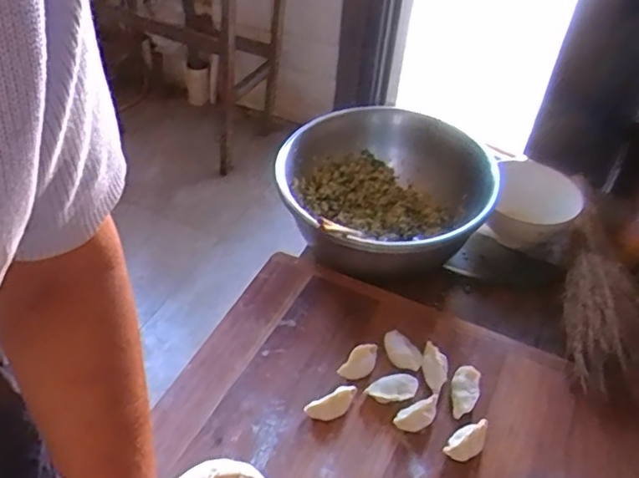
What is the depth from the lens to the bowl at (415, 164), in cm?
78.0
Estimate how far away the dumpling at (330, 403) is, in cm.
58.4
